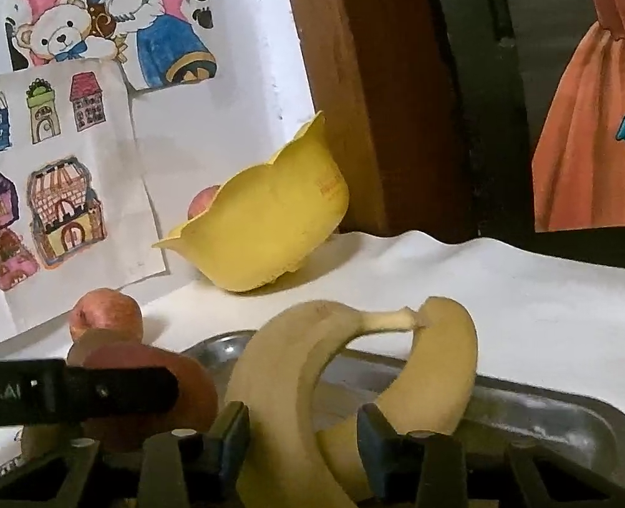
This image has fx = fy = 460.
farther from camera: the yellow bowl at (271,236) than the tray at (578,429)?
yes
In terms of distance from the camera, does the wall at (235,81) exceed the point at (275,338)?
yes
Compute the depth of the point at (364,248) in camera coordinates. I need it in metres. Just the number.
0.521
